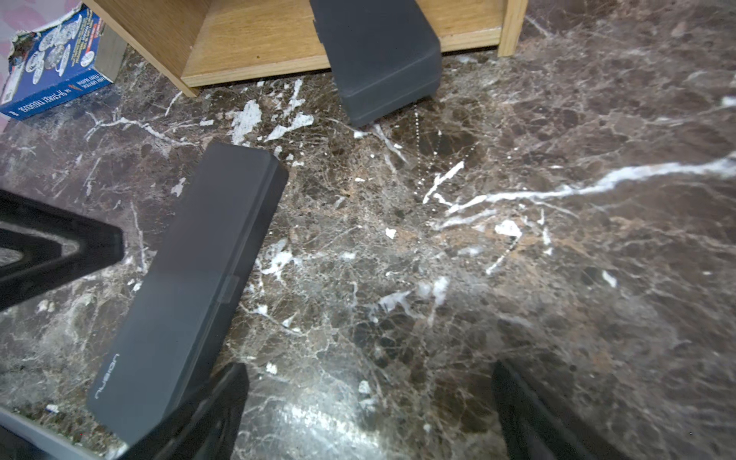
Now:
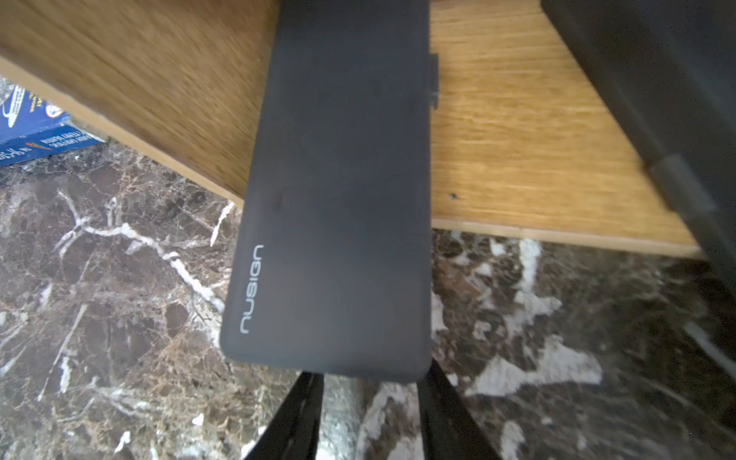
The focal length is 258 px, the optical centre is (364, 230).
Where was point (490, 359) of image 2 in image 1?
[275, 127]
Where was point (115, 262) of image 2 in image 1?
[116, 135]
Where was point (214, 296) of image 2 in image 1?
[165, 136]
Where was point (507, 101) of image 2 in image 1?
[284, 18]
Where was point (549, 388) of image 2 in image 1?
[294, 130]
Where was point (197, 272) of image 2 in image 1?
[157, 128]
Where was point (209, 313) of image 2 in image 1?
[162, 143]
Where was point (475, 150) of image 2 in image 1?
[268, 39]
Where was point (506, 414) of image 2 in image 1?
[277, 143]
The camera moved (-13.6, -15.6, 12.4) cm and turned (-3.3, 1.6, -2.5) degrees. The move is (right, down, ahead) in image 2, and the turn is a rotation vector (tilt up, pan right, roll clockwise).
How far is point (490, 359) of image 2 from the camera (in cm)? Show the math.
Same point in image 1: (275, 127)
Lens distortion: small, but non-square pixels can throw off triangulation
Depth by eye: about 10.6 cm
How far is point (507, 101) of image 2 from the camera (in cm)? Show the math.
Same point in image 1: (284, 18)
Lens distortion: small, but non-square pixels can throw off triangulation
Depth by eye: about 11.0 cm
